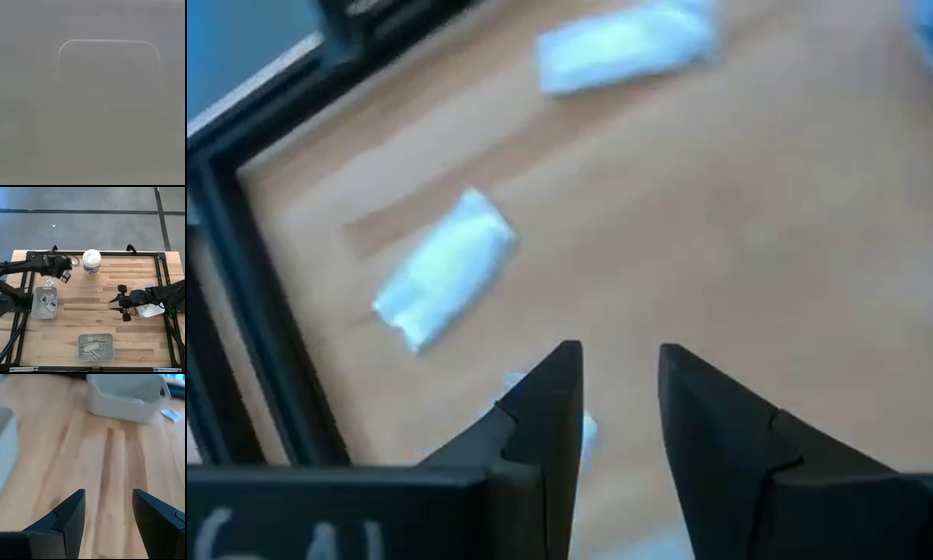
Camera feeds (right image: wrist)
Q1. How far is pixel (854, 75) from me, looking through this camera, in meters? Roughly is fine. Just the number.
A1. 0.22

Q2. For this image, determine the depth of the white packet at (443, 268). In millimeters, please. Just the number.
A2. 276

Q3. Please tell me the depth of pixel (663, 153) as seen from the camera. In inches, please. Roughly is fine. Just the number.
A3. 10

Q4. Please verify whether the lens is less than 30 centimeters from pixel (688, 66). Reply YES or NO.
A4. YES

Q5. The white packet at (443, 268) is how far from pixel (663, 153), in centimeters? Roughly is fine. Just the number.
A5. 13

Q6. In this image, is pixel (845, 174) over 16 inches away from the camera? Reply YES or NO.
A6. NO

